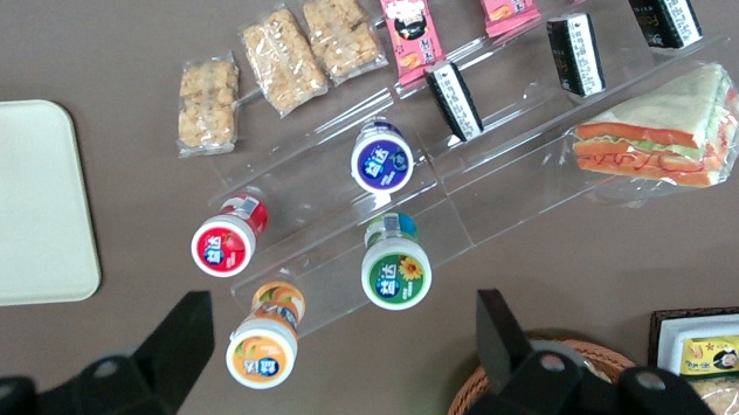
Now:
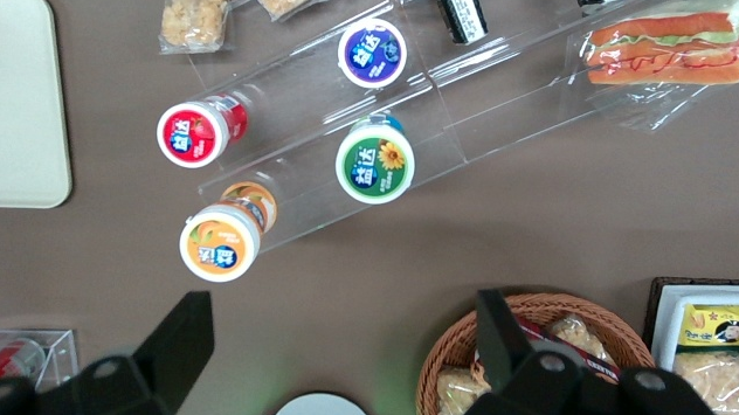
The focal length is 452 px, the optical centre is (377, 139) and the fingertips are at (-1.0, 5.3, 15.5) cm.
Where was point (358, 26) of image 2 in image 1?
[367, 139]
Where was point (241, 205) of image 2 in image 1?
[276, 313]
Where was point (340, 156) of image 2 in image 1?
[365, 270]
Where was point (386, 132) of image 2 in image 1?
[404, 248]
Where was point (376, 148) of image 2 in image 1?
[397, 263]
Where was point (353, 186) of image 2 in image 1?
[378, 296]
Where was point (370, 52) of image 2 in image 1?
[380, 163]
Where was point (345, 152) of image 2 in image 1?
[369, 268]
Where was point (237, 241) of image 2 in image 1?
[278, 352]
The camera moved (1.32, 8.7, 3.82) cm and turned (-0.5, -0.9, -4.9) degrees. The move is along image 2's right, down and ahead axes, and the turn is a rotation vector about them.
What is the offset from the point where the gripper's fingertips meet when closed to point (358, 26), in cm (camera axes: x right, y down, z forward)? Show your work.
Same point in image 1: (367, 139)
Lens distortion: small
Corrected for the turn = (367, 139) rotated by (0.5, 0.9, 4.9) degrees = (374, 135)
Disparity in y = 135 - 26 = 109 px
Pixels from centre = 135 - 139 = -4 px
Depth = (focal length × move down - pixels from centre × move ahead) / disparity = (452 × 8.7 - (-4) × 3.82) / 109 = (3932.4 - (-15.28)) / 109 = 3947.68 / 109 = 36.2 cm
Right of the camera = (x - centre x) × depth / focal length = (358 - 377) × 36.2 / 452 = -1.5 cm
Down from the camera = (y - centre y) × depth / focal length = (26 - 139) × 36.2 / 452 = -9.1 cm
From the fingertips = (right, down, depth) - fingertips = (-1.5, -9.1, 36.2) - (-1.0, 5.3, 15.5) = (-0.5, -14.4, 20.7) cm
Between the fingers? no
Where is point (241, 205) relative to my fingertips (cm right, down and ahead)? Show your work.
Same point in image 1: (276, 313)
Lens distortion: small
Corrected for the turn = (276, 313) rotated by (0.5, 0.9, 4.9) degrees = (270, 299)
Disparity in y = 299 - 205 = 94 px
Pixels from centre = 299 - 139 = 160 px
Depth = (focal length × move down - pixels from centre × move ahead) / disparity = (452 × 8.7 - 160 × 3.82) / 94 = (3932.4 - 611.2) / 94 = 3321.2 / 94 = 35.3 cm
Right of the camera = (x - centre x) × depth / focal length = (241 - 377) × 35.3 / 452 = -10.6 cm
Down from the camera = (y - centre y) × depth / focal length = (205 - 139) × 35.3 / 452 = 5.2 cm
From the fingertips = (right, down, depth) - fingertips = (-10.6, 5.2, 35.3) - (-1.0, 5.3, 15.5) = (-9.6, -0.1, 19.8) cm
Between the fingers? no
